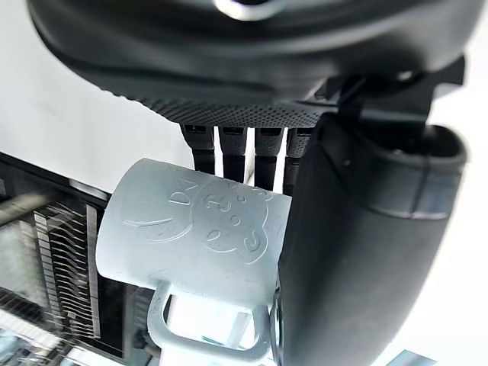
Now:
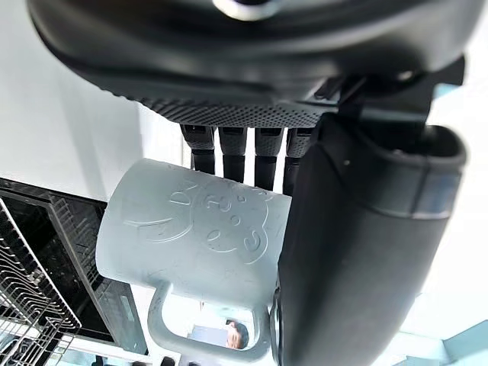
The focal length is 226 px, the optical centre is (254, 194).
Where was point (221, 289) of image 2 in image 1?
moved
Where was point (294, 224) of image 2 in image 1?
on the gripper
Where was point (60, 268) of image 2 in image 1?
hidden
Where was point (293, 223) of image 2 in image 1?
on the gripper
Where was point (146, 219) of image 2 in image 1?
moved
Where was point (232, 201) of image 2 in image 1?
moved
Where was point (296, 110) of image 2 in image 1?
on the gripper
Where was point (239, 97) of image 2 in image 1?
on the gripper
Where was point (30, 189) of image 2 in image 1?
hidden
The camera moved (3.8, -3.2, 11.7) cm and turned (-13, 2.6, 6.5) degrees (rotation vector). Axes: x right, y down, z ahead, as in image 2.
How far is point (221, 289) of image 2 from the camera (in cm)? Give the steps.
In image 1: it moved, so can't triangulate
Depth ~ 9.7 cm
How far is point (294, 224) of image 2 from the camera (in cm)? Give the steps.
In image 1: it moves with the camera, so can't triangulate
Depth ~ 6.4 cm
